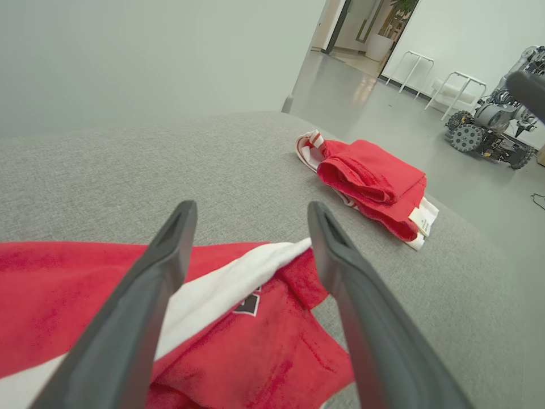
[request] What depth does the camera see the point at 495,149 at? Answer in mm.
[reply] 2657
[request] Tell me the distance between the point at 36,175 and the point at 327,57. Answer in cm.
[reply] 444
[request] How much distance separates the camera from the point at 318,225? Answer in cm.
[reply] 10
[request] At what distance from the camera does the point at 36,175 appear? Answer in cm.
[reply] 21
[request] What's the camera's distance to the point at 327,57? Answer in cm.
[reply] 399
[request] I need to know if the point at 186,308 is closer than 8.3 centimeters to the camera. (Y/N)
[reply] N
